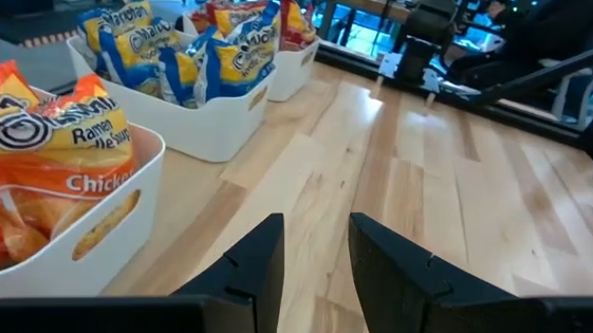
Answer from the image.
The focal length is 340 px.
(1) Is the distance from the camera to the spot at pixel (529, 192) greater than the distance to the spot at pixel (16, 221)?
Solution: Yes
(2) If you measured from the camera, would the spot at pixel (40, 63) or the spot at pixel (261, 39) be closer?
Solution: The spot at pixel (261, 39) is in front.
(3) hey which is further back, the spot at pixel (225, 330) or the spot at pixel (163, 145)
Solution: That's the spot at pixel (163, 145).
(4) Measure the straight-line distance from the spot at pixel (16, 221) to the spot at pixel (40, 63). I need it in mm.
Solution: ~2726 millimetres
